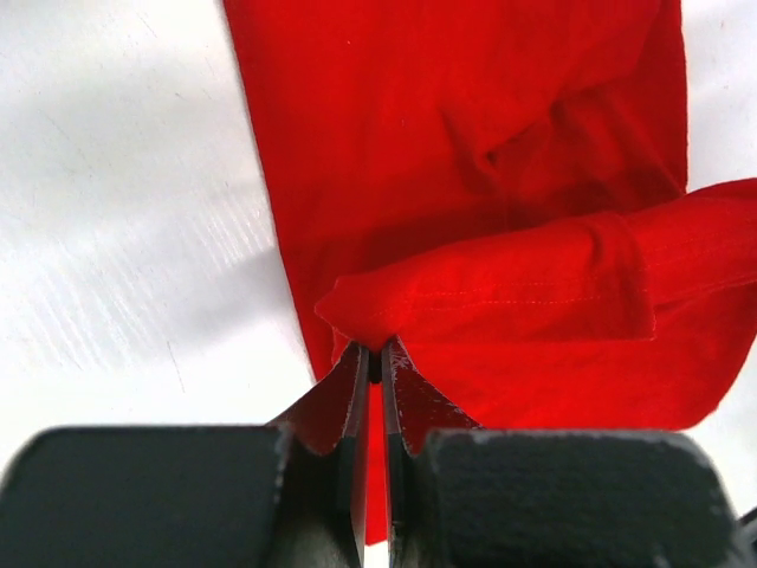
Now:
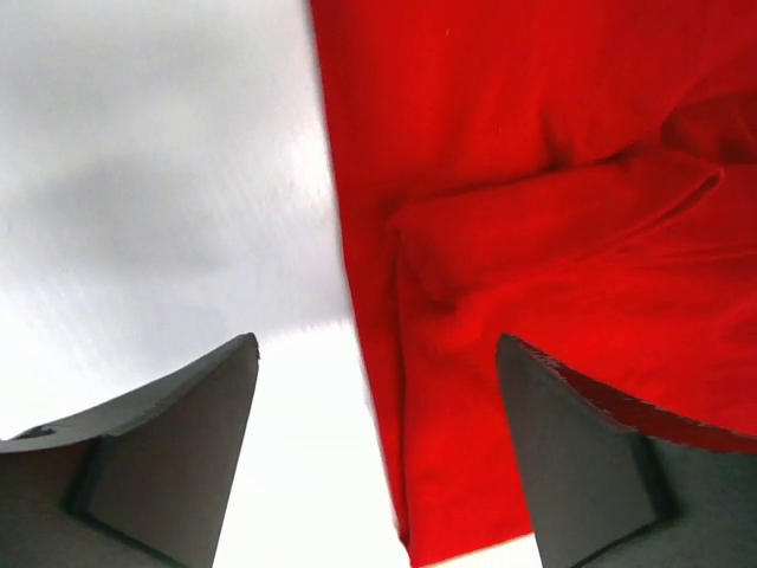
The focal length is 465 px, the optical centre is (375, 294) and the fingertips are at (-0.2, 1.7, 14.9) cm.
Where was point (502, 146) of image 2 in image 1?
[407, 137]
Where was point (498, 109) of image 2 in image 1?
[400, 105]
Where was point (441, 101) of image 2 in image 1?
[350, 102]
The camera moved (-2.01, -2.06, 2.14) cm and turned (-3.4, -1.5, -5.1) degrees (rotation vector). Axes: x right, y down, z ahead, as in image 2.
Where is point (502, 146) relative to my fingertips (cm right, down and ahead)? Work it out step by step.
Match in image 1: (407, 137)
Lens distortion: small
Corrected for the turn = (407, 137) rotated by (3.4, 1.5, 5.1) degrees = (436, 109)
Shift in x = 436 - 502 = -66 px
Pixels from centre = 436 - 375 = 61 px
Depth = (focal length · move right - pixels from centre · move ahead) / shift = (465 · (-2.01) - 61 · 2.14) / (-66) = (-934.65 - 130.54) / (-66) = -1065.19 / (-66) = 16.1 cm
Right of the camera = (x - centre x) · depth / focal length = (502 - 375) · 16.1 / 465 = 4.4 cm
Down from the camera = (y - centre y) · depth / focal length = (146 - 294) · 16.1 / 465 = -5.1 cm
Offset = (right, down, depth) - fingertips = (4.4, -5.1, 16.1) - (-0.2, 1.7, 14.9) = (4.6, -6.8, 1.2) cm
If I closed now, would that point be between the fingertips? no
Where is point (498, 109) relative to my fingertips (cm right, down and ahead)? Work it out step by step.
Match in image 1: (400, 105)
Lens distortion: small
Corrected for the turn = (400, 105) rotated by (3.4, 1.5, 5.1) degrees = (431, 75)
Shift in x = 431 - 498 = -67 px
Pixels from centre = 431 - 375 = 56 px
Depth = (focal length · move right - pixels from centre · move ahead) / shift = (465 · (-2.01) - 56 · 2.14) / (-67) = (-934.65 - 119.84) / (-67) = -1054.49 / (-67) = 15.7 cm
Right of the camera = (x - centre x) · depth / focal length = (498 - 375) · 15.7 / 465 = 4.2 cm
Down from the camera = (y - centre y) · depth / focal length = (109 - 294) · 15.7 / 465 = -6.2 cm
Offset = (right, down, depth) - fingertips = (4.2, -6.2, 15.7) - (-0.2, 1.7, 14.9) = (4.4, -7.9, 0.8) cm
If I closed now, would that point be between the fingertips? no
